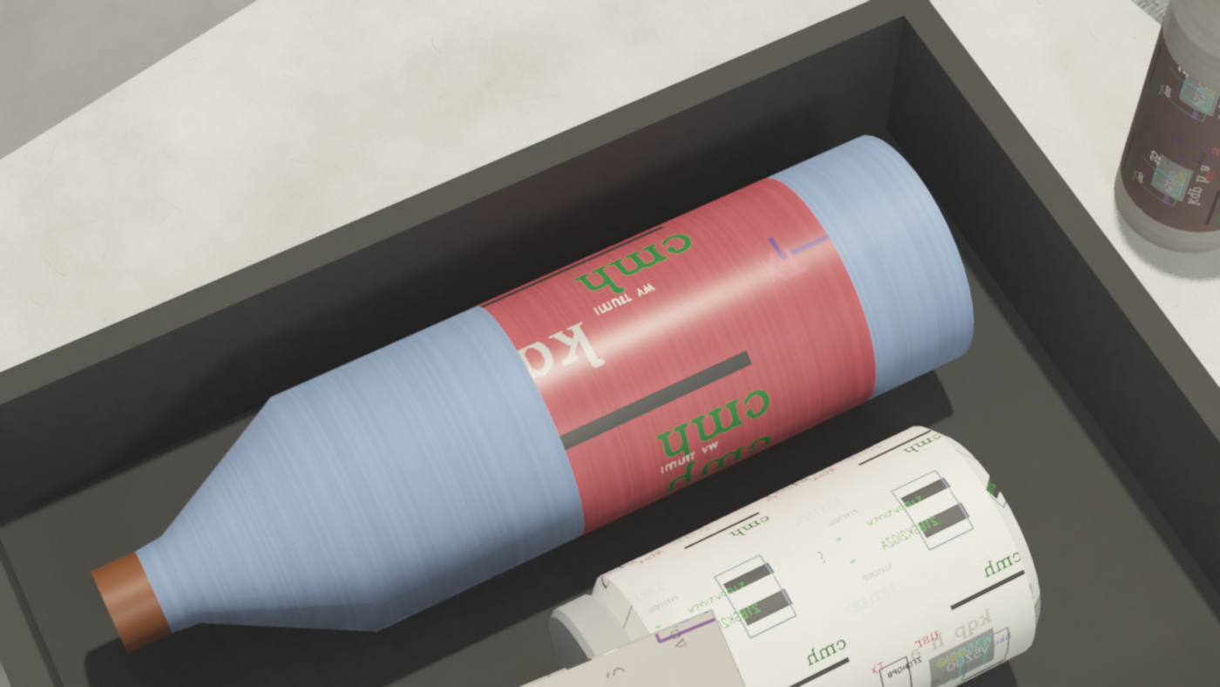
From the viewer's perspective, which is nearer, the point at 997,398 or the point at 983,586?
the point at 983,586

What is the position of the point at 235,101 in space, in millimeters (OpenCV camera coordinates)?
(-151, -98, 959)

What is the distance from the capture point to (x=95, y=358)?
0.811m

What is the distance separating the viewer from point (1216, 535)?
0.822 meters

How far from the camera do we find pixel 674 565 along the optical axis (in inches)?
30.06

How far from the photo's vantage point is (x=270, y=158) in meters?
0.944

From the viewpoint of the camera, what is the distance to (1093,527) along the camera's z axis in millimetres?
854

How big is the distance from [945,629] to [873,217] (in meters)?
0.148

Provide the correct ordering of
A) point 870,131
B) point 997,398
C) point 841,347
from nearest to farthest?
point 841,347 < point 997,398 < point 870,131

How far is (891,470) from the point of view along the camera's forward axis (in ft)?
2.551

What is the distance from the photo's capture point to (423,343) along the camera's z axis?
0.803m

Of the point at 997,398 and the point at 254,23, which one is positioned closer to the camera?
the point at 997,398

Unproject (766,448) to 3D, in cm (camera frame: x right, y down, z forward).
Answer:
(5.8, 3.9, 87.2)

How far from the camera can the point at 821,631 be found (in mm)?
749

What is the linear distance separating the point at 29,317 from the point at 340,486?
0.659 ft

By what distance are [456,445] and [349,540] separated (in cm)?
4.6

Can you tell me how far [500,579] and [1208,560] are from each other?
0.821 feet

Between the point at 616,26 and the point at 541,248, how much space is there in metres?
0.131

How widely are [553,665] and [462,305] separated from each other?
148 mm

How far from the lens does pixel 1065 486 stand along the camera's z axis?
0.863 m

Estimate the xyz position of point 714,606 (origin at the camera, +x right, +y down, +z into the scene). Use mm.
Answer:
(33, 83, 749)

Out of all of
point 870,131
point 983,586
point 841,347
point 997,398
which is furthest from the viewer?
point 870,131
